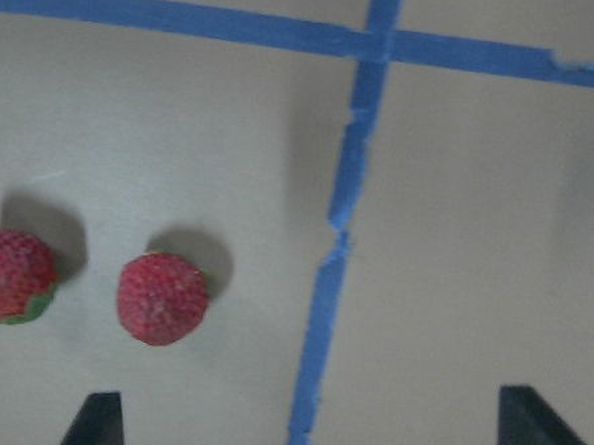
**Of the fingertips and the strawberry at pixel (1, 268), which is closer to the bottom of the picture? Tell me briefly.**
The fingertips are nearer the bottom of the picture than the strawberry at pixel (1, 268).

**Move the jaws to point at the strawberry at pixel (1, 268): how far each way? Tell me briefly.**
9.6cm to the left and 2.5cm up, then it's aligned.

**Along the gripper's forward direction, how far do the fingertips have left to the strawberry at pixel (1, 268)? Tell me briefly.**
Approx. 4.2cm.

